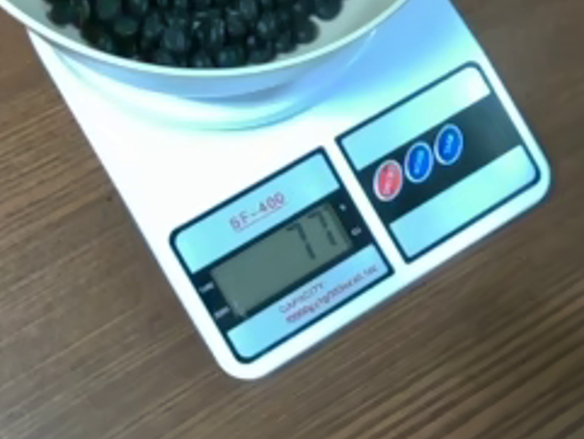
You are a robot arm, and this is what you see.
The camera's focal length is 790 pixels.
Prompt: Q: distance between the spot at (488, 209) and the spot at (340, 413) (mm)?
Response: About 98 mm apart.

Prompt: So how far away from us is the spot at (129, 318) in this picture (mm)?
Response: Maybe 300 mm.

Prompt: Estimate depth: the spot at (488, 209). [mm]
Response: The camera is 308 mm from the spot at (488, 209).

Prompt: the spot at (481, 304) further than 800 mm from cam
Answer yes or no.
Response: no

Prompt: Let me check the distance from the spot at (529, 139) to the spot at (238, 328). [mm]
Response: Close to 138 mm.

